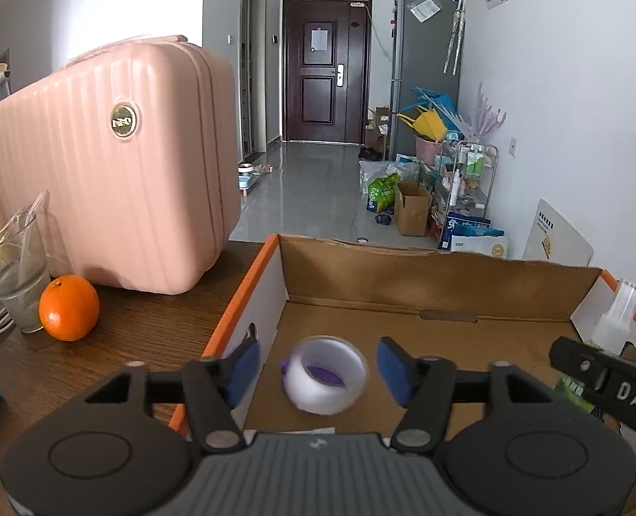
How far off is the open cardboard box near (x=444, y=274) from whoever took this picture? Roughly is fine. Reply in plain English.
=> Close to 264 mm.
How far off is the pink hard case near (x=112, y=170) from whoever took this picture? Roughly is fine. Reply in plain English.
=> Close to 218 mm.
How far off is the spot at pixel (x=353, y=199) from whoever took this picture? Roughly is fine. Reply in plain English.
=> Close to 2604 mm.
How far off is the spot at pixel (x=323, y=317) from whoever took this picture? Roughly is fine. Reply in plain English.
=> Close to 282 mm.
How far off is the spot at pixel (x=583, y=216) from whoever took this picture? Roughly is fine. Reply in plain English.
=> Close to 816 mm.
How far off is the spot at pixel (x=296, y=185) from whoever took this picture? Roughly is fine. Reply in plain English.
=> Close to 2886 mm.
depth of the spot at pixel (x=578, y=365)
Roughly is fine. Reply in plain English.
=> Depth: 115 mm.
